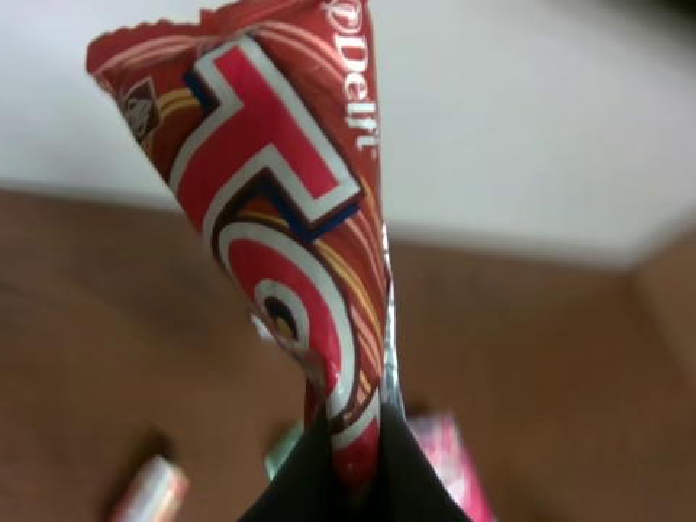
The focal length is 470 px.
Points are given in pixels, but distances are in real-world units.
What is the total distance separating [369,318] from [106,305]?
0.476 m

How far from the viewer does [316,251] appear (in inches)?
2.75

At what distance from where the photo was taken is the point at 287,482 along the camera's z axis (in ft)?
0.206

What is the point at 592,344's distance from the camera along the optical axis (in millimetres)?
800

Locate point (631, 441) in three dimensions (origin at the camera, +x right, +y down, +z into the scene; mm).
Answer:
(436, 278, 713)

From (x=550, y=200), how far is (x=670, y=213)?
272mm

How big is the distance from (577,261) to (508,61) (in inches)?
21.85

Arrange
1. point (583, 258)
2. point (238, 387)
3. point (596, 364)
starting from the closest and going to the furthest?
point (238, 387) → point (596, 364) → point (583, 258)

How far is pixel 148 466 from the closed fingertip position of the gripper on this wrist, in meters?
0.397

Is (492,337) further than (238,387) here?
Yes

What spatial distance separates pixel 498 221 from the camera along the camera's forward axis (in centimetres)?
72.5

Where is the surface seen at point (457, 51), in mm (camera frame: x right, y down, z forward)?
(106, -203, 455)

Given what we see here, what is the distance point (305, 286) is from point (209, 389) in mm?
448

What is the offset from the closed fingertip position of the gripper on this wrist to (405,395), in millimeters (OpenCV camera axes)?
(70, 131, 481)

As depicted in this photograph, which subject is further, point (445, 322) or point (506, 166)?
point (445, 322)

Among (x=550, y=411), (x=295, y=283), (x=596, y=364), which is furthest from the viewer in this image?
(x=596, y=364)

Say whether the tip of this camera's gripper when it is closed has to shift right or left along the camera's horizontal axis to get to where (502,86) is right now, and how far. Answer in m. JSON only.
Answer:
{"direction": "right", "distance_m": 0.165}

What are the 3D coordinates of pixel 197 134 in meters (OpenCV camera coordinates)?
(-0.022, -0.019, 0.071)

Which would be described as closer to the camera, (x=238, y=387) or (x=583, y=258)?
(x=238, y=387)

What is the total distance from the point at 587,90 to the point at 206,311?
0.494m

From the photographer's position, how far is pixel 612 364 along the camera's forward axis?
2.615ft

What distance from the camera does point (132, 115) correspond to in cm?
7.5

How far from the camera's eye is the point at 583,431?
2.226 ft

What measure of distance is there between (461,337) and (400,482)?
0.635 metres

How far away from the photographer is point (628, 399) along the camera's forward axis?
0.764 m

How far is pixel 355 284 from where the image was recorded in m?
0.072

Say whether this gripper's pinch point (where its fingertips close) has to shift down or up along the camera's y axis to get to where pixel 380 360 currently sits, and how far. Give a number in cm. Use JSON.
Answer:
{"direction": "up", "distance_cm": 1.8}
